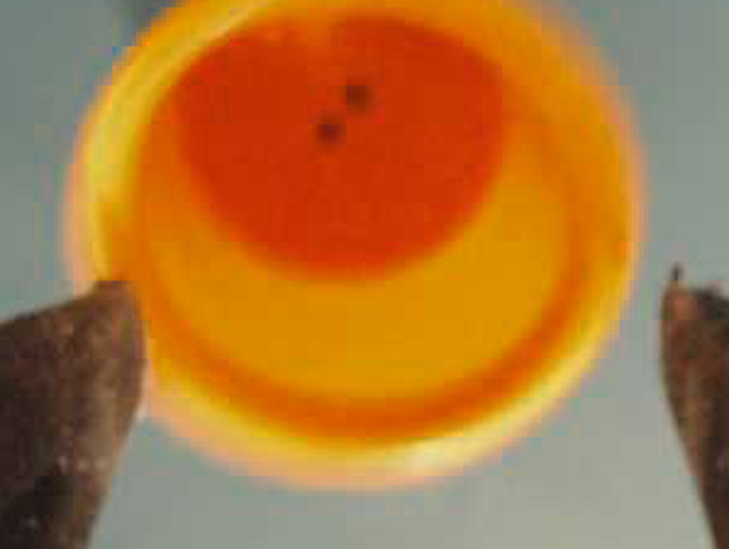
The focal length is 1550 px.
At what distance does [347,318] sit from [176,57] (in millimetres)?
62

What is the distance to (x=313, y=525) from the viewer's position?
0.243 meters

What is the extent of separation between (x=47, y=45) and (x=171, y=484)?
69mm

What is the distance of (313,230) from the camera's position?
0.225 meters

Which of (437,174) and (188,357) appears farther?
(437,174)

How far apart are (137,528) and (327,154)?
66 millimetres

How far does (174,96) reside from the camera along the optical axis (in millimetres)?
217

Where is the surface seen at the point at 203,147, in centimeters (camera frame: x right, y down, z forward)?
(-2.3, -1.8, 22.0)

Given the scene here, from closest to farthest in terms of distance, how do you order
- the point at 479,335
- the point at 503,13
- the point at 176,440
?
the point at 503,13 → the point at 479,335 → the point at 176,440

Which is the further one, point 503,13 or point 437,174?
point 437,174

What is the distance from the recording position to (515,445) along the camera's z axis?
242mm

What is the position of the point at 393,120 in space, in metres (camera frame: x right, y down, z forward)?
(0.004, -0.022, 0.223)

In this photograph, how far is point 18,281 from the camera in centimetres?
22.8

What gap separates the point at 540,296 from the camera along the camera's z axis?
19.4 centimetres

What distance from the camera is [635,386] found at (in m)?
0.241

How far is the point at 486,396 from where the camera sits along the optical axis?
184mm

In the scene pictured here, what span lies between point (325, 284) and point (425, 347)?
0.082 ft

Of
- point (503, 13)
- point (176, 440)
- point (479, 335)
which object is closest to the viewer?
point (503, 13)

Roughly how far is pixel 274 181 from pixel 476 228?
0.030 m

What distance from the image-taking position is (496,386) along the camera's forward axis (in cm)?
18.5

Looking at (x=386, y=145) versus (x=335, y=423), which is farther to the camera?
(x=386, y=145)

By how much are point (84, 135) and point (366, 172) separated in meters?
0.041

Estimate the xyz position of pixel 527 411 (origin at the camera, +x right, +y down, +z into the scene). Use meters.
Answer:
(0.019, 0.016, 0.179)
